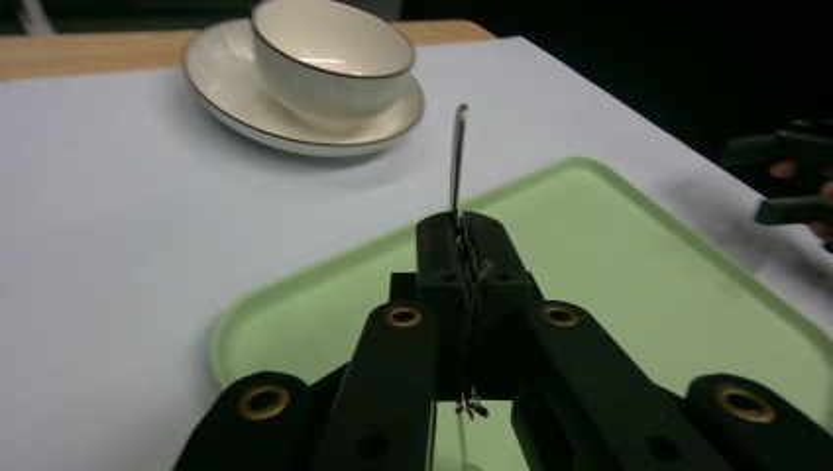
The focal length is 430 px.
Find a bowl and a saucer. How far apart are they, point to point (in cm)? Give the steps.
Bowl: pixel (334, 55), depth: about 34.4 cm
Saucer: pixel (219, 61), depth: about 33.4 cm
Offset across the image: about 9.0 cm
Depth offset = 34.4 - 33.4 = 1.0 cm
Straight-line distance = sqrt(offset across the image^2 + depth offset^2) = sqrt(9.0^2 + 1.0^2) = 9.1 cm
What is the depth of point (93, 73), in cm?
33.8
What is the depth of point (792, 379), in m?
0.301
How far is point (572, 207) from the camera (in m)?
0.366
